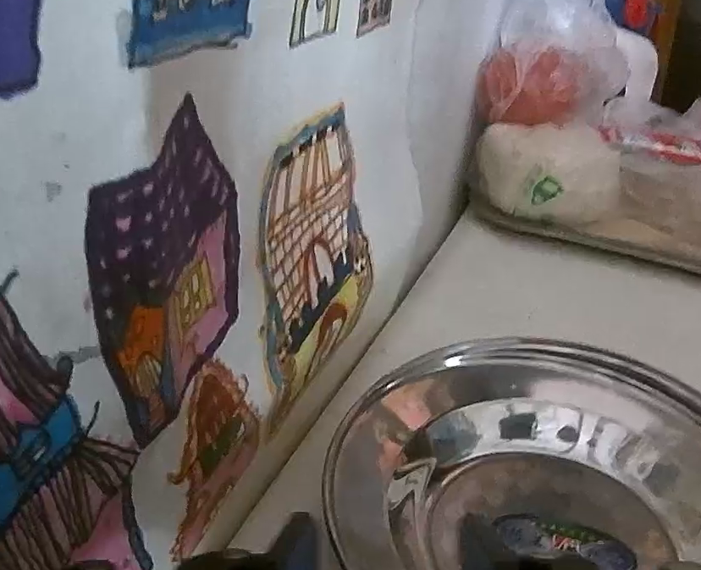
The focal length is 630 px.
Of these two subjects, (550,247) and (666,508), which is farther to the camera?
(550,247)

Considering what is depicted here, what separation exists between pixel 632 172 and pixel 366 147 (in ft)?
0.732

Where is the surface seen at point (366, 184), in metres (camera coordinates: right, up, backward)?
(0.006, 0.040, -0.246)

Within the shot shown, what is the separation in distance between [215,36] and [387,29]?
12.0 centimetres

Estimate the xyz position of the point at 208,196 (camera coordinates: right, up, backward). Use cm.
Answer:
(-3.3, 2.1, -14.6)

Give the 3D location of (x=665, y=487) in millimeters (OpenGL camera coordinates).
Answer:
(113, -70, -198)

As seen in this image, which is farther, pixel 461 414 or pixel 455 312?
pixel 455 312

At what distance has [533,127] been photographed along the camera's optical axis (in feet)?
1.321

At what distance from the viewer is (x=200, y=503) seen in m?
0.165

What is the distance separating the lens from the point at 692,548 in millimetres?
177

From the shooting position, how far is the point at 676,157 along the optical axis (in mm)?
380

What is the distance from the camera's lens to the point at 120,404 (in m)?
0.123

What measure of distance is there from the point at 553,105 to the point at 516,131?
0.034 m

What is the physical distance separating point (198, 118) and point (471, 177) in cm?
32.3

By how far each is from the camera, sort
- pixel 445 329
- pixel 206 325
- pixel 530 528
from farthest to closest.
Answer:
pixel 445 329
pixel 530 528
pixel 206 325

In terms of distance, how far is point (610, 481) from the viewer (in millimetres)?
205

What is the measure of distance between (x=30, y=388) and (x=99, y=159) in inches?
1.63

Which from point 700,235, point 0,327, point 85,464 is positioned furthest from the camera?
point 700,235

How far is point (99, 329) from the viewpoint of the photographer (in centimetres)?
11.3

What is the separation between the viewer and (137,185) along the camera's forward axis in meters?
0.116

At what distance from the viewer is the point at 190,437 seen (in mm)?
152

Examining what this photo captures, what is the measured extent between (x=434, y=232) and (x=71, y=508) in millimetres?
293

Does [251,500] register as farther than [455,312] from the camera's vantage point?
No
